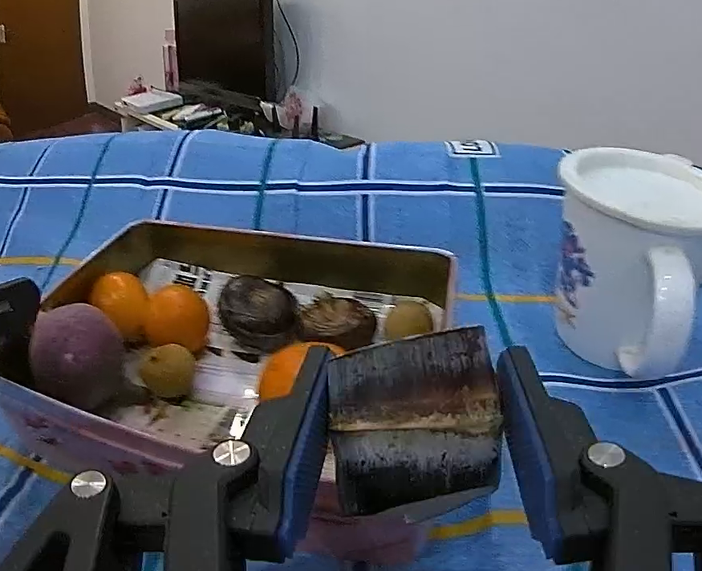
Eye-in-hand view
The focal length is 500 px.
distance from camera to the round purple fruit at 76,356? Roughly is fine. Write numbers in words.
nineteen centimetres
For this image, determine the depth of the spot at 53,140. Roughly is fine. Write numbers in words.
forty-one centimetres
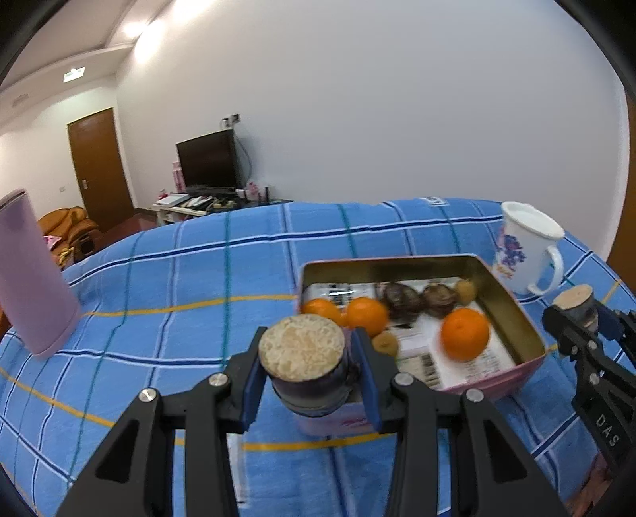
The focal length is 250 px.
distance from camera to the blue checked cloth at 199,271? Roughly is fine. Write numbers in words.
twenty-eight centimetres
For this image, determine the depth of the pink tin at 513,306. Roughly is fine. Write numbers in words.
seventeen centimetres
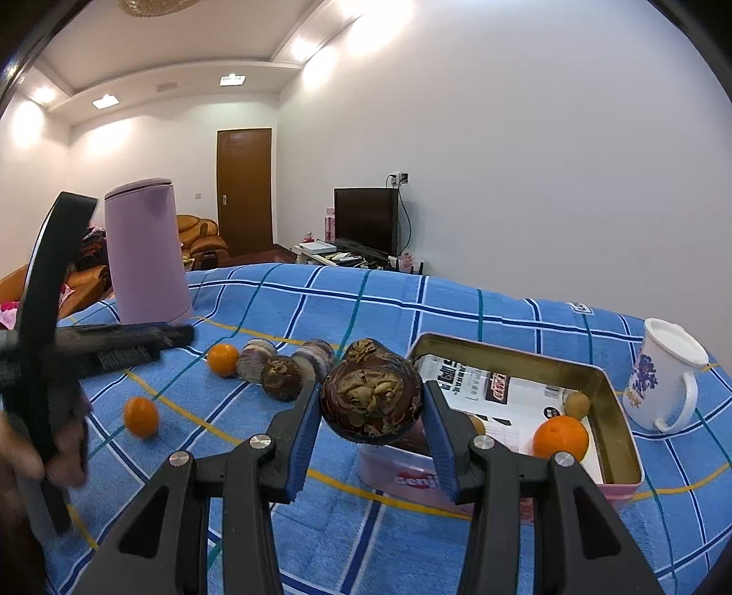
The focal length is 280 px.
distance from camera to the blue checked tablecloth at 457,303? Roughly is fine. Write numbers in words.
thirty-four centimetres
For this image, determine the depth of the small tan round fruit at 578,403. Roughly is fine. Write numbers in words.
twenty centimetres
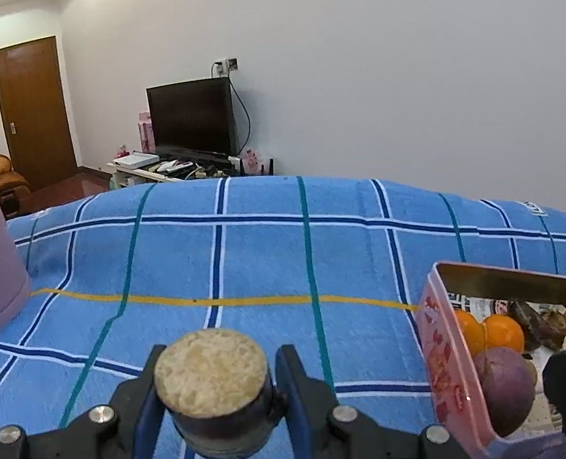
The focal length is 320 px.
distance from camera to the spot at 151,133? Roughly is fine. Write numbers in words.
two hundred twelve centimetres
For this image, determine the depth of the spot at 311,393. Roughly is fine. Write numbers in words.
nine centimetres
